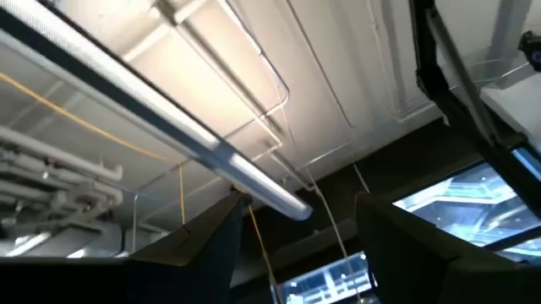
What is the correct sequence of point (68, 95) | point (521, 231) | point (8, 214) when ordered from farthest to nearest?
point (521, 231) > point (8, 214) > point (68, 95)

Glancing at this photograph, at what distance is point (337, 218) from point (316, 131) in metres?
1.08

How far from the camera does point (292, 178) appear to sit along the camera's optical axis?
2793 millimetres

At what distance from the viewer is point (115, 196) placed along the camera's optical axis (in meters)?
2.29

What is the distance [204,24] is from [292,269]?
258.0 centimetres

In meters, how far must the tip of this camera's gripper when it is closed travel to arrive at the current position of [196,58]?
1.60

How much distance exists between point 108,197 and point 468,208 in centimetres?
321.8

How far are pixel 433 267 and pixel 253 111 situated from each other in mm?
1941

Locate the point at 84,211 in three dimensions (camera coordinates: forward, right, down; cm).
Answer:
(217.8, -151.8, 45.5)

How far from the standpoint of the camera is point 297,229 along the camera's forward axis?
299.4cm

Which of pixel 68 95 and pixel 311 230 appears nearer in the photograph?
pixel 68 95

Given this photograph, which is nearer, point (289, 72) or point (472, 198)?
point (289, 72)

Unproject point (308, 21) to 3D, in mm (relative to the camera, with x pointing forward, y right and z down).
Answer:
(1501, 197, -736)

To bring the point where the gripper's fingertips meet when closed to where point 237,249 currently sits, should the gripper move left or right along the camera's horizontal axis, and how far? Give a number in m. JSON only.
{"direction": "left", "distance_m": 0.022}

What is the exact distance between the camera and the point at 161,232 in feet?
9.81

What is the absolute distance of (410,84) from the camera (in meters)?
2.12

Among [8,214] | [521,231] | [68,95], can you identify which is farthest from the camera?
[521,231]

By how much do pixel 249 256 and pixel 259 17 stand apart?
98.74 inches

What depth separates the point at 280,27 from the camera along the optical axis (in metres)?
1.50

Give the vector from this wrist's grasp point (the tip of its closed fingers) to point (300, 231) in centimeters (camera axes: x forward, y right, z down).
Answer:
(286.9, 28.8, 81.7)

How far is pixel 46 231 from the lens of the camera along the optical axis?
2035 mm

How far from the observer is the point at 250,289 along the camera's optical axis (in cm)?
299.9

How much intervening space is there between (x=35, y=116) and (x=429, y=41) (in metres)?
2.00

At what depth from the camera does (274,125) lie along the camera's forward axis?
2157 mm

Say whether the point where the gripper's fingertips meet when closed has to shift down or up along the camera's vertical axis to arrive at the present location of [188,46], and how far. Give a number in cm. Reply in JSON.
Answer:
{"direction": "up", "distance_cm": 60.3}

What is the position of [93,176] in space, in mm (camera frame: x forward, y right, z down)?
(2084, -1379, 169)

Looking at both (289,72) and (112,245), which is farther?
(112,245)
